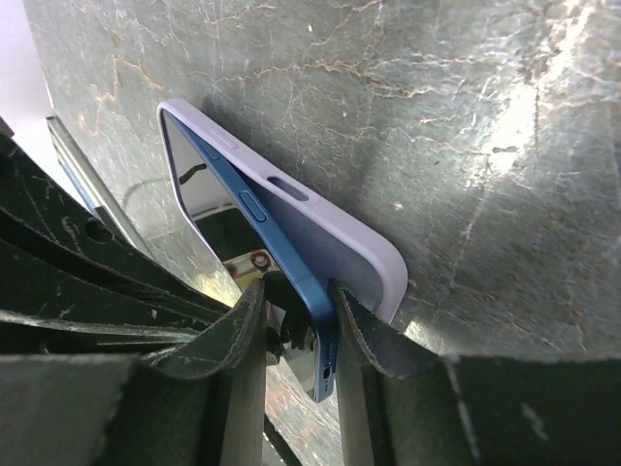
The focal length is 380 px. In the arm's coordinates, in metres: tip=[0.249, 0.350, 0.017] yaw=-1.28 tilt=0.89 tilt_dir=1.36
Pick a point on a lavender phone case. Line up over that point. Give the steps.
Lavender phone case: pixel (342, 249)
Spot straight below the gripper: (328, 273)
Error right in the picture ≈ 0.017 m
Error up in the picture ≈ 0.023 m
Picture right, in the arm's axes = (cos(yaw), sin(yaw)) = (cos(-1.28), sin(-1.28)) = (0.287, -0.958)
Picture up, in the arm's axes = (-sin(yaw), cos(yaw)) = (0.958, 0.287)
Move = error right × picture right + error up × picture up = 0.017 × (0.287, -0.958) + 0.023 × (0.958, 0.287) = (0.027, -0.010) m
Target = tip + move = (0.249, 0.350) + (0.027, -0.010) = (0.276, 0.340) m
Distance to move = √(0.027² + (-0.010)²) = 0.029 m
Lined up before moving (within 0.02 m)? 0.029 ≥ 0.02, so no
